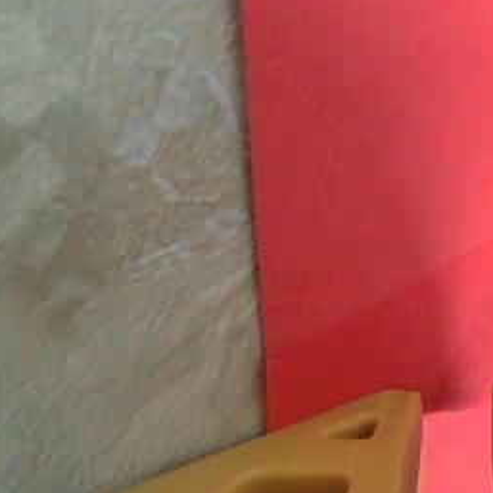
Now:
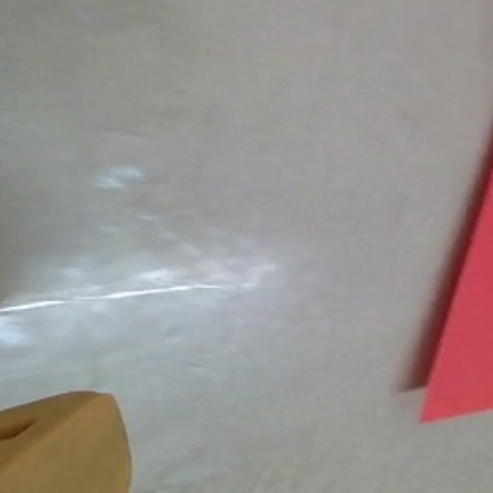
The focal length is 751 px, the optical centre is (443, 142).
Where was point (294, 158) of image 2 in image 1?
out of view
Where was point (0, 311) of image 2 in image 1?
out of view
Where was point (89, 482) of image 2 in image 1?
on the gripper
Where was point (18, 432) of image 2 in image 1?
on the gripper
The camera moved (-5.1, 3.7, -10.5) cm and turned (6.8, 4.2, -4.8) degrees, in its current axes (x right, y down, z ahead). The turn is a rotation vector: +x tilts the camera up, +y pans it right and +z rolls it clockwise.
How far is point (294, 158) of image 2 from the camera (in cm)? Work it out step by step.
Same point in image 1: out of view, so can't triangulate
Estimated depth ≈ 12.9 cm
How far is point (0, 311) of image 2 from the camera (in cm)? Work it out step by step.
Same point in image 1: out of view, so can't triangulate
Estimated depth ≈ 10.4 cm
